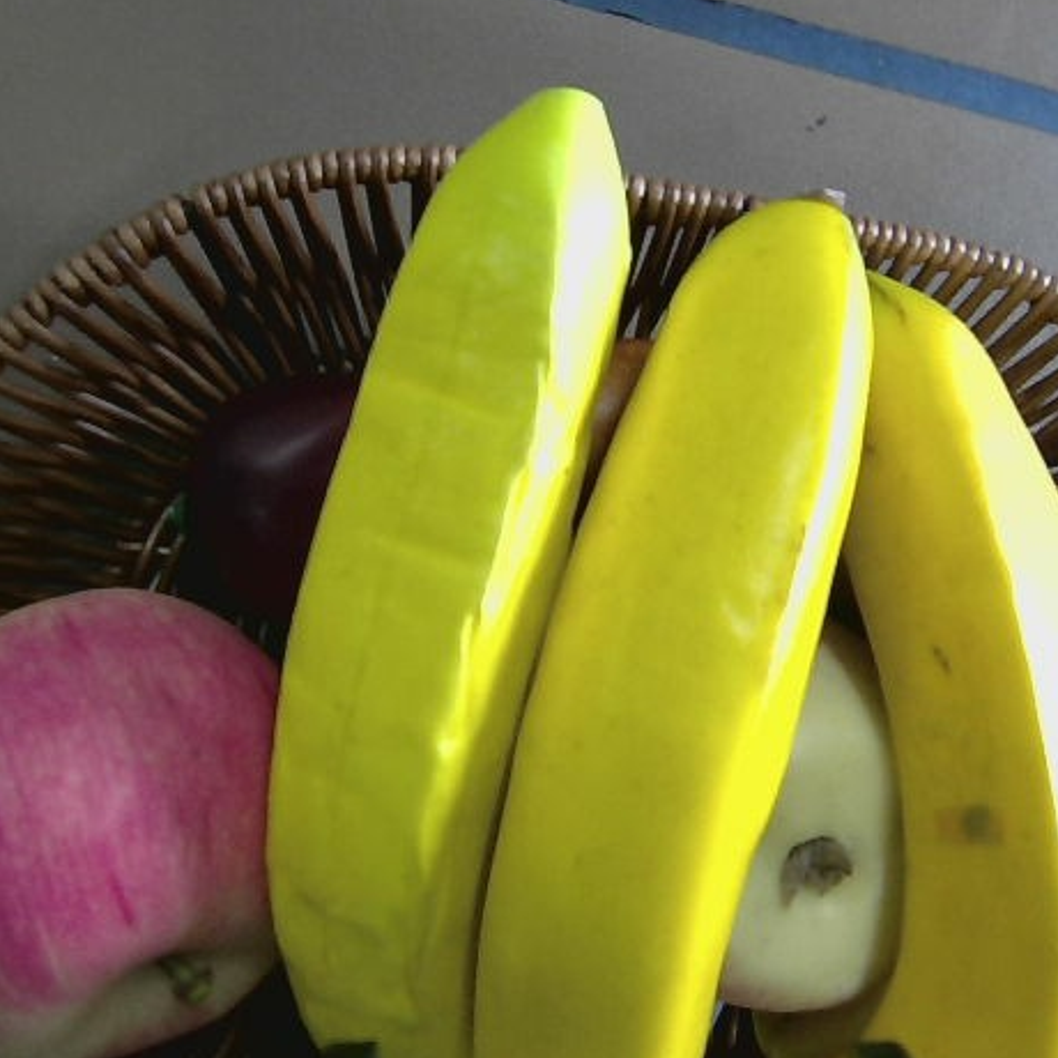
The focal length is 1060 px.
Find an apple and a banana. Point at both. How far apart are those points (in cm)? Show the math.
Apple: at (58, 905), depth ≈ 16.2 cm
Banana: at (686, 617), depth ≈ 15.2 cm
Gap in the image plane ≈ 10.4 cm
Depth gap = 16.2 − 15.2 = 1.0 cm
Total distance = √(gap in the image plane² + depth gap²) = √(10.4² + 1.0²) = 10.4 cm
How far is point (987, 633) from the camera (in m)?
0.17
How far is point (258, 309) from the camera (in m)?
0.22
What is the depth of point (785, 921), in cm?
18.7
